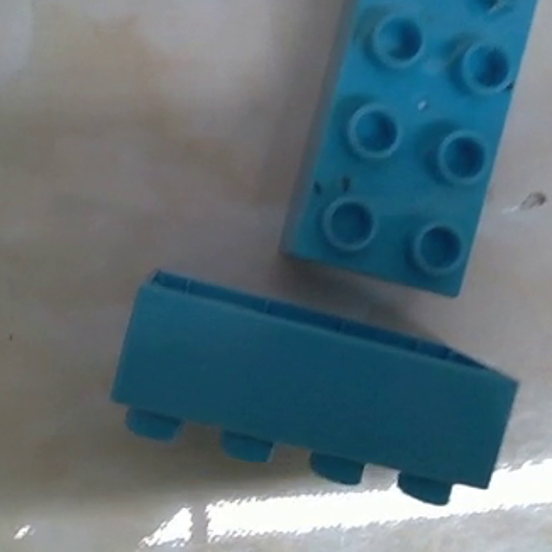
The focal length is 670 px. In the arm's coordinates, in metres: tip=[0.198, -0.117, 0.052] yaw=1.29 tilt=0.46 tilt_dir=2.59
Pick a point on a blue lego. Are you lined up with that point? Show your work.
Blue lego: at (266, 371)
Where the gripper would land: (253, 463)
Error right in the picture ≈ 0.002 m
Error up in the picture ≈ 0.016 m
Picture right, in the arm's axes = (cos(yaw), sin(yaw)) = (cos(1.29), sin(1.29)) = (0.277, 0.961)
Picture up, in the arm's axes = (-sin(yaw), cos(yaw)) = (-0.961, 0.277)
Move = error right × picture right + error up × picture up = 0.002 × (0.277, 0.961) + 0.016 × (-0.961, 0.277) = (-0.015, 0.006) m
Goal = tip + move = (0.198, -0.117) + (-0.015, 0.006) = (0.183, -0.111) m
Length of the move = √((-0.015)² + 0.006²) = 0.016 m
Lined up (within 0.02 m)? 0.016 < 0.02, so yes
